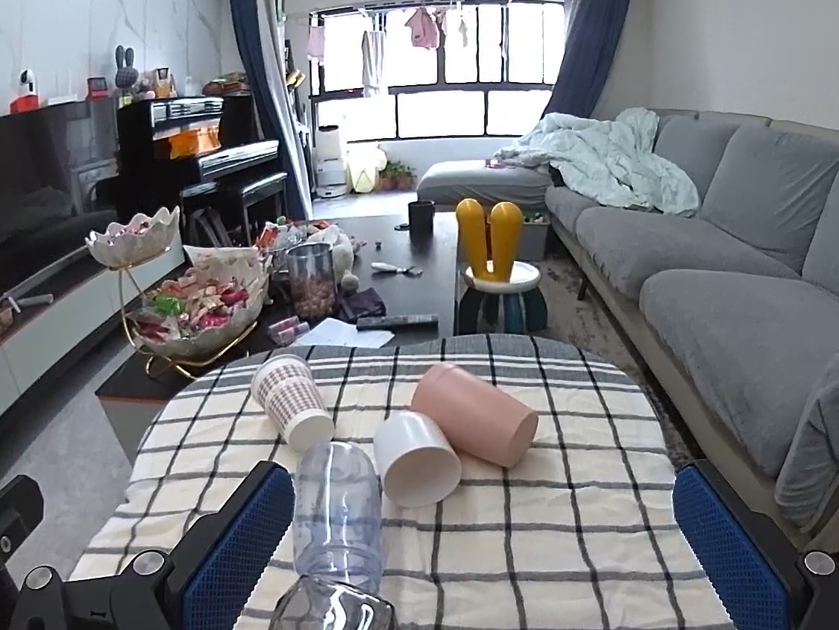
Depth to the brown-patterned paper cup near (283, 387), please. 43.4 cm
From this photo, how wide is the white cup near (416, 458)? 6.3 cm
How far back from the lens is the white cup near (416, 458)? 35.8 cm
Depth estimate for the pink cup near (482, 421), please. 40.5 cm
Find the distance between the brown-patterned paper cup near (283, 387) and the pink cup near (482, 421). 20.5 cm
